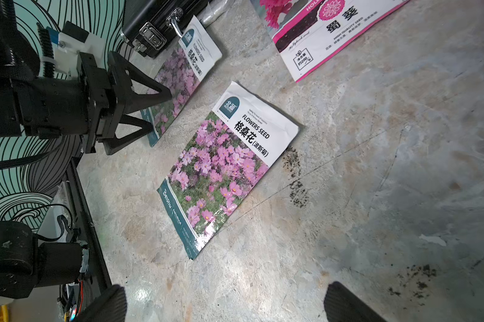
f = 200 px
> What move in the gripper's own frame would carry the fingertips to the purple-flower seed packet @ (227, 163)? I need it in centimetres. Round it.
Right 1 cm, up 0 cm, forward 14 cm
